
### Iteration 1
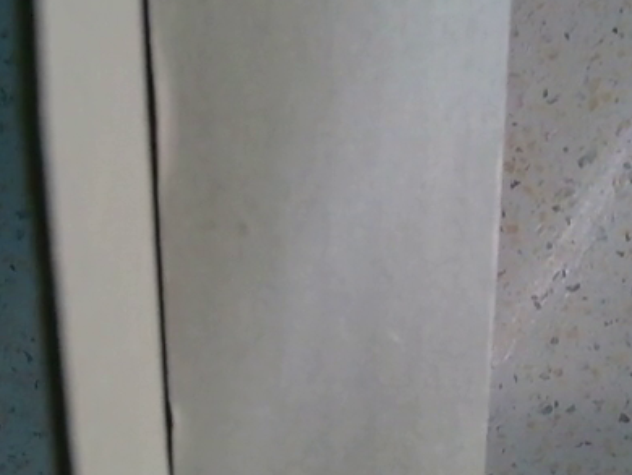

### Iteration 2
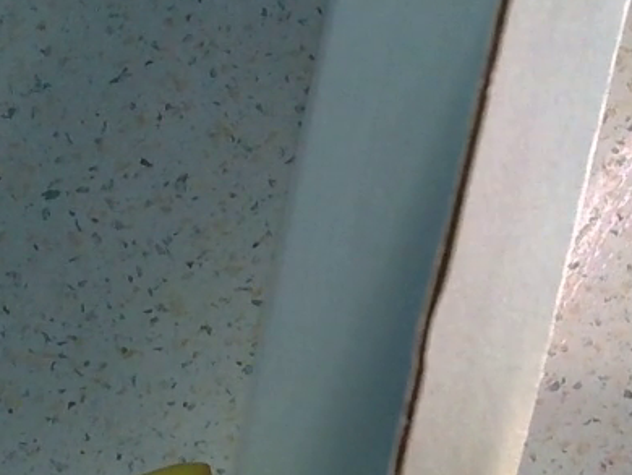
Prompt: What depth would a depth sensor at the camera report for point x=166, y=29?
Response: around 189 mm

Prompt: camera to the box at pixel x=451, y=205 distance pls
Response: around 60 mm

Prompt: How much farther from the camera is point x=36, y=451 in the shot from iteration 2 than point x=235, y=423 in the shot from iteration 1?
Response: 134 mm

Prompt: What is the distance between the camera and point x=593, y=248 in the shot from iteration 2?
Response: around 198 mm

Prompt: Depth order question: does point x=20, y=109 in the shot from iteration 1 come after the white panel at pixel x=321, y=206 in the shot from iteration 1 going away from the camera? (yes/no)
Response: yes

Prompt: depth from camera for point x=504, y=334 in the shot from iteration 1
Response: around 187 mm

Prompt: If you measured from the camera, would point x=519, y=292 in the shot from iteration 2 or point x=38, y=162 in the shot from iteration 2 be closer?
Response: point x=519, y=292 in the shot from iteration 2

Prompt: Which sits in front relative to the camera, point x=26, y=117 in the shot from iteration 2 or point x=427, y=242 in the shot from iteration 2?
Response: point x=427, y=242 in the shot from iteration 2

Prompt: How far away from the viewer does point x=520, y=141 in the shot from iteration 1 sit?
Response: around 179 mm

